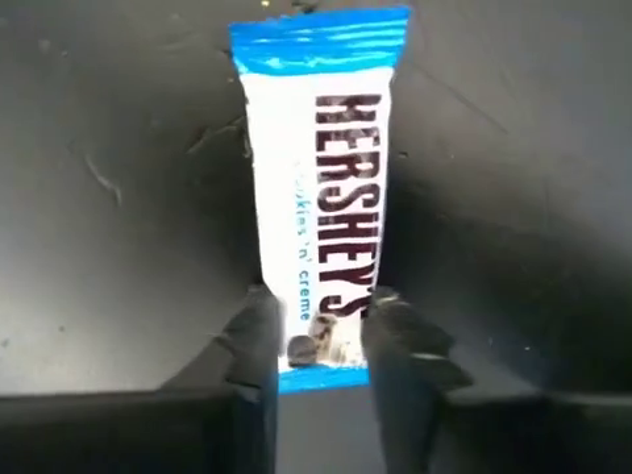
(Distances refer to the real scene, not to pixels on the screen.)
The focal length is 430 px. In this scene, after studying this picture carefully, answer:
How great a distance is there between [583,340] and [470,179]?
0.05 metres

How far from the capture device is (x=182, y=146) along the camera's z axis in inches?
3.55

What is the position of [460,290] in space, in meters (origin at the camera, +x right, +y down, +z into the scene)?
(0.033, 0.012, 0.103)

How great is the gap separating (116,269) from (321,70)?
6.5cm

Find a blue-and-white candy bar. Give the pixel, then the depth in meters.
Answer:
(320, 171), 0.090 meters

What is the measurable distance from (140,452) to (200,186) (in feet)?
0.22

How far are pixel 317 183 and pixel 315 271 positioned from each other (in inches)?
0.78

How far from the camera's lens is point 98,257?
0.10 metres

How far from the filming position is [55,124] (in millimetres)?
88

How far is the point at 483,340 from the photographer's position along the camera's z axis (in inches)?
4.20

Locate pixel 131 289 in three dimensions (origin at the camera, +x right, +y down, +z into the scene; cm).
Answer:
(-4.5, 1.3, 10.0)

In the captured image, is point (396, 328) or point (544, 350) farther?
point (544, 350)

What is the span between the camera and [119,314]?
0.10 meters

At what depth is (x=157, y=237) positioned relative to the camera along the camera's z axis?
0.10m

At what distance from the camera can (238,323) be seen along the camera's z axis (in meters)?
0.08

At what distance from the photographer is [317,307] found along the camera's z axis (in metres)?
0.10

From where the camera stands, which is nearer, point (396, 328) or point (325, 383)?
point (396, 328)
